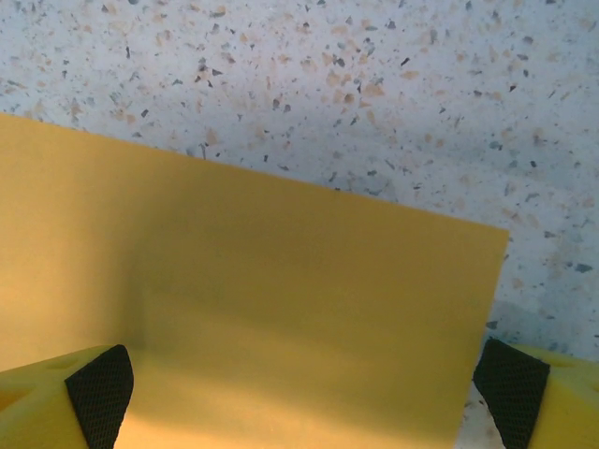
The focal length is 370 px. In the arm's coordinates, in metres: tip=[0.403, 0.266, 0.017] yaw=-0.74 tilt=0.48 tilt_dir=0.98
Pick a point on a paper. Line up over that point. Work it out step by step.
Paper: at (287, 313)
Going straight down, the gripper lands at: (307, 358)
Error right in the image ≈ -0.005 m
Error up in the image ≈ 0.012 m
Image right, in the arm's axes = (cos(yaw), sin(yaw)) = (cos(-0.74), sin(-0.74)) = (0.738, -0.674)
Image up, in the arm's axes = (-sin(yaw), cos(yaw)) = (0.674, 0.738)
Move = error right × image right + error up × image up = -0.005 × (0.738, -0.674) + 0.012 × (0.674, 0.738) = (0.004, 0.012) m
Goal = tip + move = (0.403, 0.266) + (0.004, 0.012) = (0.407, 0.278) m
Distance to move = √(0.004² + 0.012²) = 0.013 m
Lined up before the move (within 0.02 m)? 0.013 < 0.02, so yes
